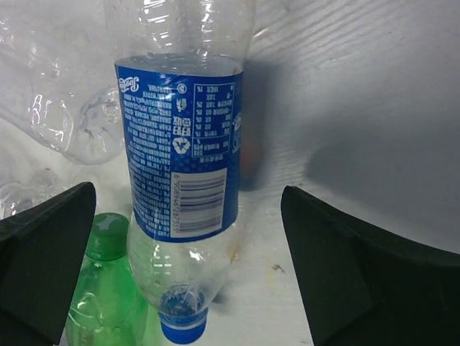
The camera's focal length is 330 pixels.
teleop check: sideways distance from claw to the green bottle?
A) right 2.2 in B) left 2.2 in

B

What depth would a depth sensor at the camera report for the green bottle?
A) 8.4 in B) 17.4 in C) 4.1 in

A

